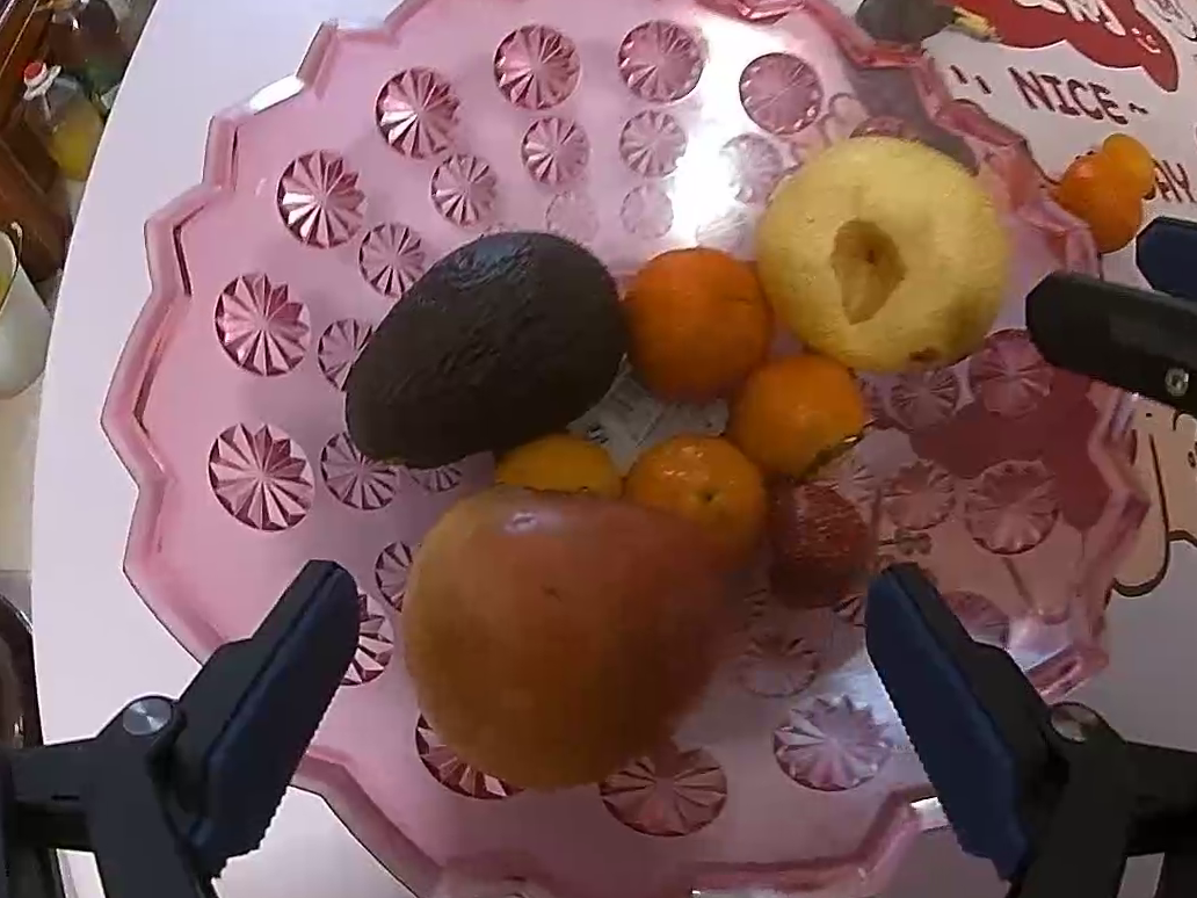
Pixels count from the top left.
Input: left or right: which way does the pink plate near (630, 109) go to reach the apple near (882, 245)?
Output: right
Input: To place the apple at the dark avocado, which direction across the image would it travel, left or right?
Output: left
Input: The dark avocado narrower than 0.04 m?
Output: no
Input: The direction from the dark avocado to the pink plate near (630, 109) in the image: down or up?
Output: up
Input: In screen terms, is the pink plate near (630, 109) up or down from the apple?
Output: up
